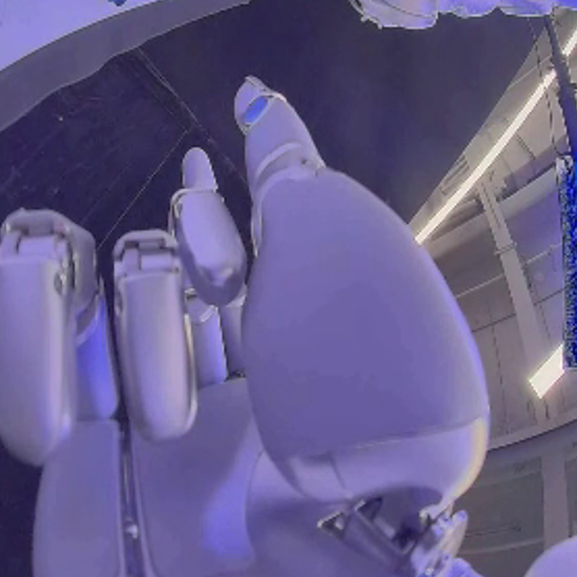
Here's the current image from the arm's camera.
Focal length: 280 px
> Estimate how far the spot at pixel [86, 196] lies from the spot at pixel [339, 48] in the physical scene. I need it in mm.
966 mm
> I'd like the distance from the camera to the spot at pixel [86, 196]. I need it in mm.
598 mm
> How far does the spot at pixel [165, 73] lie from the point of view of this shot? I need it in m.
0.675 m
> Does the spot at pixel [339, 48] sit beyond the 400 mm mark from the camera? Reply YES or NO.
YES
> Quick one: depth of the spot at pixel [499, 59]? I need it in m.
0.948 m
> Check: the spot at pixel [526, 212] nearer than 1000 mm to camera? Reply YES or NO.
NO
